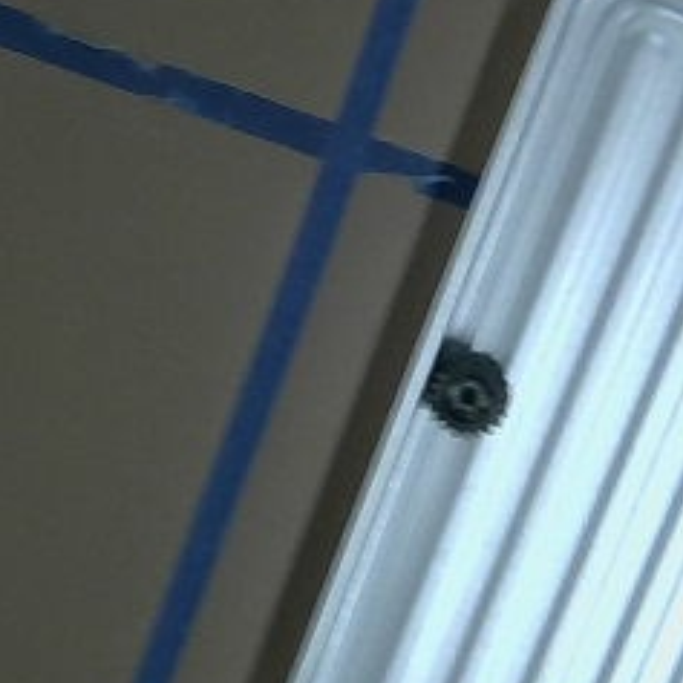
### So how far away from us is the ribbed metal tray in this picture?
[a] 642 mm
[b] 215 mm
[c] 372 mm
c

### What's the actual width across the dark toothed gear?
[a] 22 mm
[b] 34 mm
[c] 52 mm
a

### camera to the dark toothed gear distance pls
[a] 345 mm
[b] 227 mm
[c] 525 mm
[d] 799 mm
a

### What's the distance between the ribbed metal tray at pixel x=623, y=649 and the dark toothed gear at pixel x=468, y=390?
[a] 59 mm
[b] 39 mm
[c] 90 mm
c

